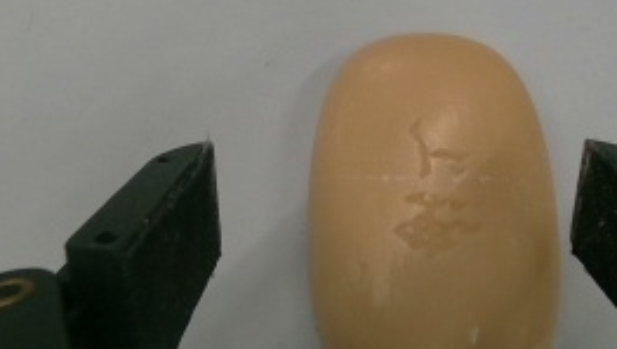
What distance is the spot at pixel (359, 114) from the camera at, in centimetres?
The spot at pixel (359, 114) sits about 12.2 centimetres away.
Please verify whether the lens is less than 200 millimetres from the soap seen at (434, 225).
Yes.
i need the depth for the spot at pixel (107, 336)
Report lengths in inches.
I'd say 2.8 inches.
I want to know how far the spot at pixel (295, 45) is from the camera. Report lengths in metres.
Somewhere near 0.155 metres.
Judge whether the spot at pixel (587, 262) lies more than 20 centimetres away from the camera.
No.
